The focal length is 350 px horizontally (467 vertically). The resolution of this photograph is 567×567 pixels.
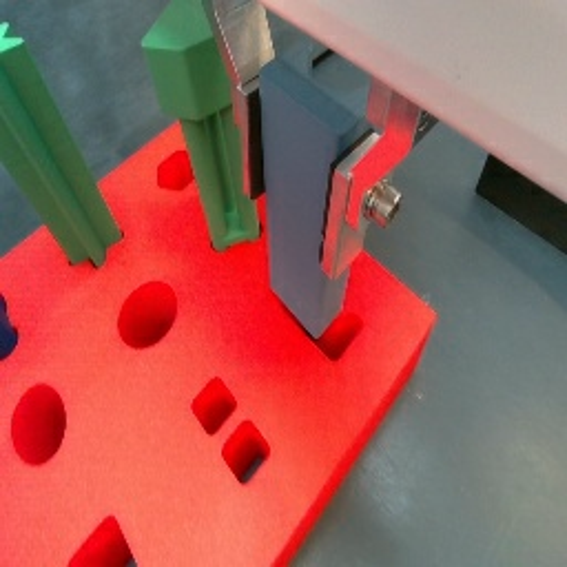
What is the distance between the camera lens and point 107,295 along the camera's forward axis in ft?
0.703

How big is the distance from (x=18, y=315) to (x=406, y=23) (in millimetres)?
243

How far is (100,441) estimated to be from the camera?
174 millimetres

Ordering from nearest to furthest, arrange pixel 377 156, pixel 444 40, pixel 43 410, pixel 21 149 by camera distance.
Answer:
pixel 444 40, pixel 377 156, pixel 21 149, pixel 43 410

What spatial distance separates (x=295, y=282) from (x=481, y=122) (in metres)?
0.115

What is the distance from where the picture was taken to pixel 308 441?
0.543 ft

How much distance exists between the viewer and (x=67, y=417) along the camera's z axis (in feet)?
0.595

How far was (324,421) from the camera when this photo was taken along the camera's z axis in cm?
16.9

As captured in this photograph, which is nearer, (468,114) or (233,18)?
(468,114)

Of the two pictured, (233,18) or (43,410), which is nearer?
(233,18)

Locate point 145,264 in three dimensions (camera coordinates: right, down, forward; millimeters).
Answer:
(-85, -10, 223)

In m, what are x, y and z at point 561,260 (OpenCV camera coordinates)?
(0.213, -0.014, 0.257)

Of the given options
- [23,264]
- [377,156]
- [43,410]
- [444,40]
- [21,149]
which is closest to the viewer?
[444,40]

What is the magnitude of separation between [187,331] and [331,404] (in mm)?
86

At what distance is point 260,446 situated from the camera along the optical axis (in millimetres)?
192

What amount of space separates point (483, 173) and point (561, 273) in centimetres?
7.9

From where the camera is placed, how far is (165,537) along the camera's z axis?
15.2 cm

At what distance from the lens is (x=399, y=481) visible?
0.656 ft

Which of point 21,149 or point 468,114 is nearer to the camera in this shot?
point 468,114

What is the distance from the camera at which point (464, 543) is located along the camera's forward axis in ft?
0.603

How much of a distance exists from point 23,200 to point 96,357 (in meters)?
0.159

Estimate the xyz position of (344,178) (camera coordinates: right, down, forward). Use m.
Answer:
(0.021, -0.025, 0.108)

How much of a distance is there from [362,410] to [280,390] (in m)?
0.041
